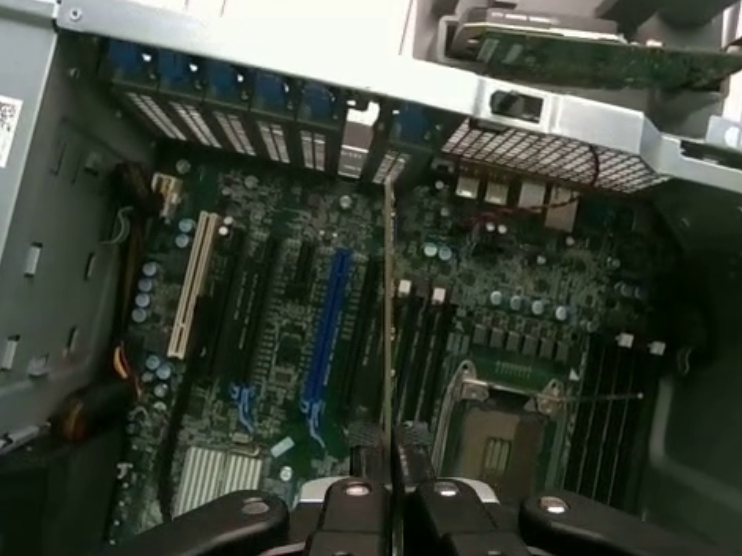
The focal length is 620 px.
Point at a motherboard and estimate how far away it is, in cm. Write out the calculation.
Pixel: (517, 306)
Endpoints: (126, 341), (646, 380)
Apparent size = √((646 − 126)² + (380 − 341)²) = 521 px
Physical size ≈ 31.2 cm
Depth = focal length × physical size / apparent size = 620 × 31.2 / 521 = 37.1 cm
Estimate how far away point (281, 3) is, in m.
0.403
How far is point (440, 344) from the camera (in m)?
0.373
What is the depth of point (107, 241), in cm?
32.3
